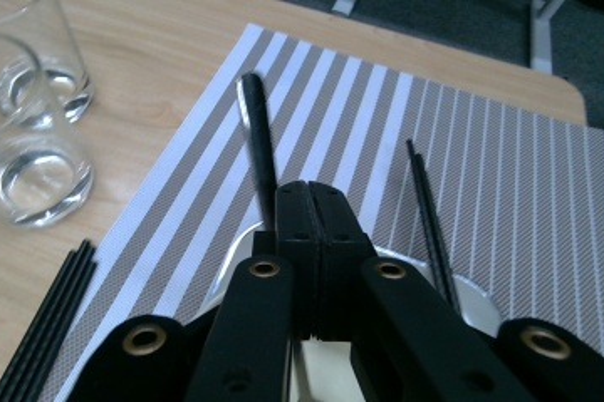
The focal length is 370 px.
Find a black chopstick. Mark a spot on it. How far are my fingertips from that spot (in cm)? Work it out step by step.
Where the fingertips would meet: pixel (304, 222), depth ≈ 11.2 cm
Black chopstick: pixel (24, 379), depth ≈ 17.6 cm
Ahead = object depth - fingertip depth = 17.6 - 11.2 = 6.4 cm
Right of the fingertips ≈ -13.1 cm
Down from the fingertips ≈ 8.1 cm
Straight-line distance = √(ahead² + right² + down²) = √(6.4² + (-13.1)² + 8.1²) = 16.7 cm
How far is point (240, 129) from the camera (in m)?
0.264
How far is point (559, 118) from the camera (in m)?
0.292
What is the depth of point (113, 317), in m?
0.195
